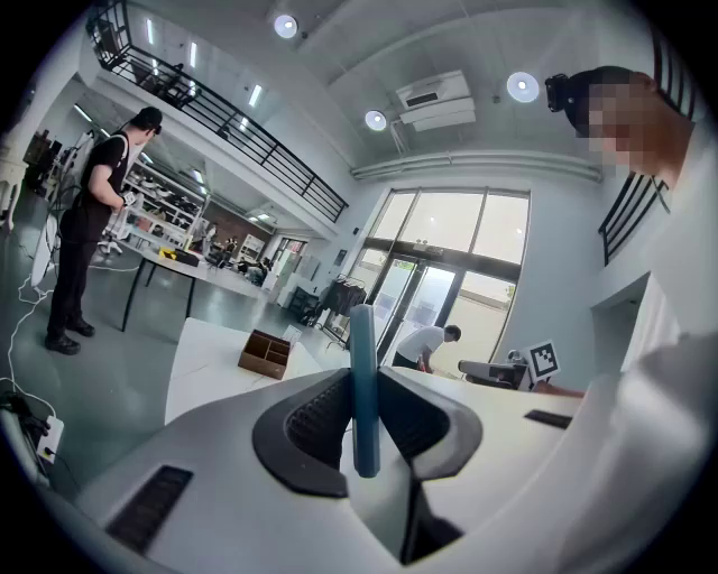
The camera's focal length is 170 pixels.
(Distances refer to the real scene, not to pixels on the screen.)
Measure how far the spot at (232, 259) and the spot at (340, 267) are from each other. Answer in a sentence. The spot at (232, 259) and the spot at (340, 267) are 4.9 m apart.
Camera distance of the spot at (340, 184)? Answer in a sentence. Along the camera's viewing axis, the spot at (340, 184) is 4.8 m out.
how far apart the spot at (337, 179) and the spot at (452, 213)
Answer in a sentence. The 3D distance between the spot at (337, 179) and the spot at (452, 213) comes to 3.5 m.
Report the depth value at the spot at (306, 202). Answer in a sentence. The spot at (306, 202) is at a depth of 4.0 m.
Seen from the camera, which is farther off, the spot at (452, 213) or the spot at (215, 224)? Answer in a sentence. Comparing the spot at (452, 213) with the spot at (215, 224), the object at greater depth is the spot at (215, 224).
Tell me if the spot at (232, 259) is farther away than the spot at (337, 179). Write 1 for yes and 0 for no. 1
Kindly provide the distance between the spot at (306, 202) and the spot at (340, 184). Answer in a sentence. In the real scene, the spot at (306, 202) and the spot at (340, 184) are separated by 1.5 m, point to point.
